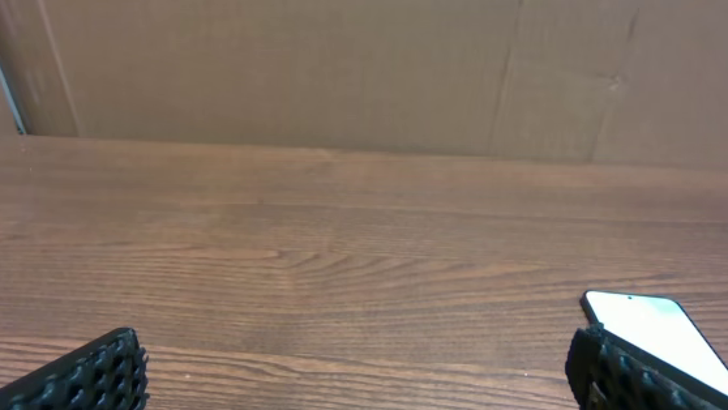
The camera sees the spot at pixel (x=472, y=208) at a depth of 19 in.
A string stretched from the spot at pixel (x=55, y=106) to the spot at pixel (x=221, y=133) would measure 11 in.
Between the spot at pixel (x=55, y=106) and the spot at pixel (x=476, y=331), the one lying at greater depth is the spot at pixel (x=55, y=106).
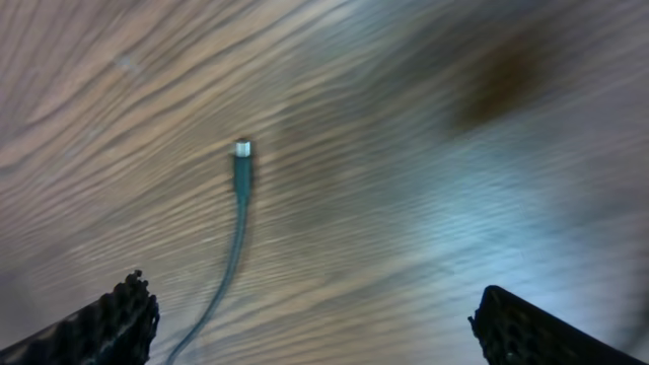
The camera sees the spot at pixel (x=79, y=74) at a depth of 7 in.
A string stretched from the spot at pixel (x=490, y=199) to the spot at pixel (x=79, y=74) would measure 8 in.
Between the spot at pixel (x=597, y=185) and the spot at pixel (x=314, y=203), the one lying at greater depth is the spot at pixel (x=314, y=203).
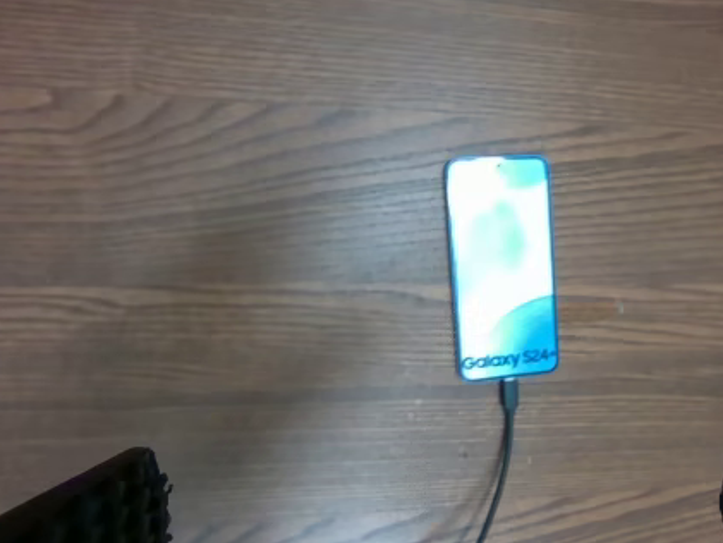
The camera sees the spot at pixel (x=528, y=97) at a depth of 16 in.
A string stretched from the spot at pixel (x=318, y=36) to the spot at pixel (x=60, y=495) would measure 14 in.
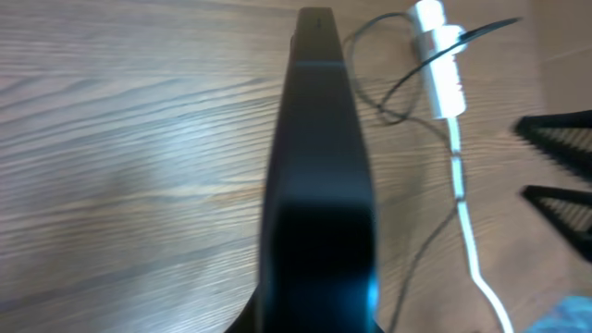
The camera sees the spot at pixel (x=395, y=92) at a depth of 19 in.
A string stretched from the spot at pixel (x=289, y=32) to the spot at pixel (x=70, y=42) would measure 10 in.
